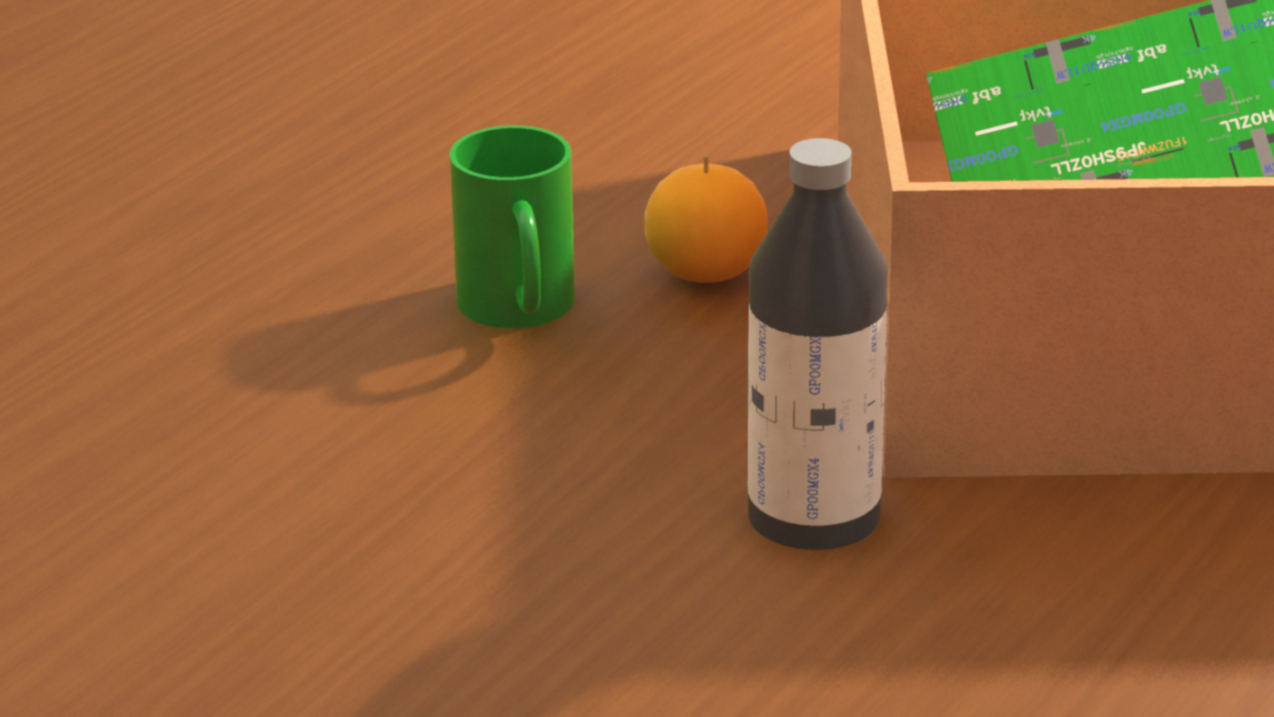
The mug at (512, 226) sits one hundred eighty-three centimetres from the camera.
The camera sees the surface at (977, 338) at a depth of one hundred sixty-eight centimetres.
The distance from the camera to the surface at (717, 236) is one hundred eighty-seven centimetres.
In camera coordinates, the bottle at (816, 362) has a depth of one hundred sixty-one centimetres.
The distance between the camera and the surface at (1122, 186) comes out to one hundred sixty-four centimetres.
